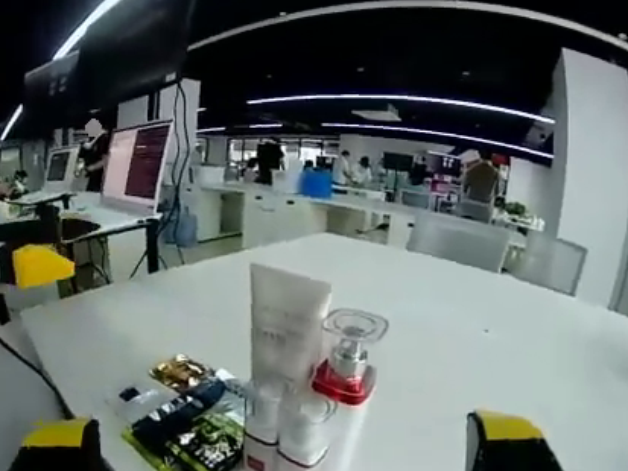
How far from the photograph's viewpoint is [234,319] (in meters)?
0.510

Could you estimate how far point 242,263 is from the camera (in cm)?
82.5

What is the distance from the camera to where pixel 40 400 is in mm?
230

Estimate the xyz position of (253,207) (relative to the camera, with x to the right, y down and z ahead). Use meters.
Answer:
(-0.624, -0.298, 3.280)

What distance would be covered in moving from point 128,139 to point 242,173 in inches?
148.46

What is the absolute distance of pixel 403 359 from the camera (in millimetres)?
438

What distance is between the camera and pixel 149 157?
705 millimetres

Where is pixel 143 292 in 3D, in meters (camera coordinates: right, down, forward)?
(-0.341, 0.108, 0.572)

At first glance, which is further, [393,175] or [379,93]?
[393,175]

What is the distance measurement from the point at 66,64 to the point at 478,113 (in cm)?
517.3

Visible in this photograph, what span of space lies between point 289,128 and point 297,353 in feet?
18.204

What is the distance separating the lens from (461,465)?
9.19 inches

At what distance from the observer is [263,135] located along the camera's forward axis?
544.4 cm

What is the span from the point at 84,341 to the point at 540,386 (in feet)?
2.312

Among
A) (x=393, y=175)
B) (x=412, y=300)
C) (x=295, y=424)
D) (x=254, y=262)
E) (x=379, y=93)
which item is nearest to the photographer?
(x=295, y=424)

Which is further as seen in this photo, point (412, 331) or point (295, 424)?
point (412, 331)

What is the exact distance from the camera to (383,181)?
16.623 ft
